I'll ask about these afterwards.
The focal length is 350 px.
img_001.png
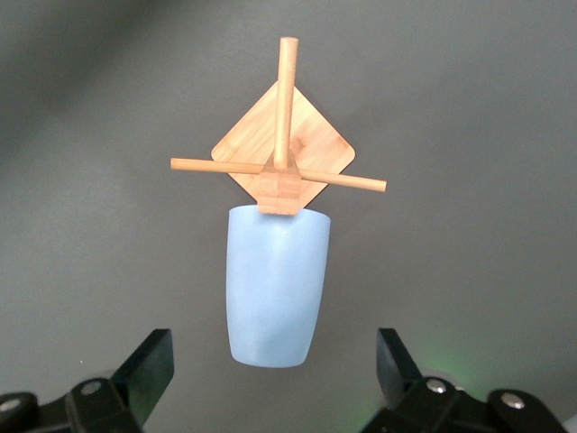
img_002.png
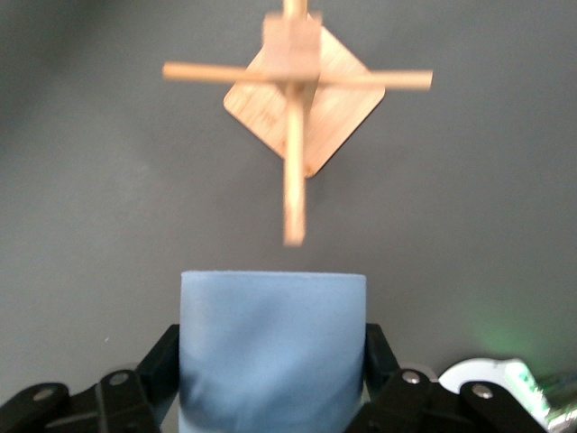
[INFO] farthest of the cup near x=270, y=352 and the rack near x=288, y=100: The rack
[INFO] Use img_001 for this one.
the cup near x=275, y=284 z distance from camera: 23 cm
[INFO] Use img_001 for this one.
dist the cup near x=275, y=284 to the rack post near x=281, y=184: 7 cm
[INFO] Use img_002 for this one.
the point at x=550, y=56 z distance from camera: 45 cm
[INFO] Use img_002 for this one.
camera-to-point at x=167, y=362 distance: 13 cm
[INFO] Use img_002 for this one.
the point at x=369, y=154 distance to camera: 49 cm
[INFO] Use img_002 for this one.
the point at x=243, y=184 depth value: 51 cm
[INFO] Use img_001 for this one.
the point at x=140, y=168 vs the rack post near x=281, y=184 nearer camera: The rack post near x=281, y=184
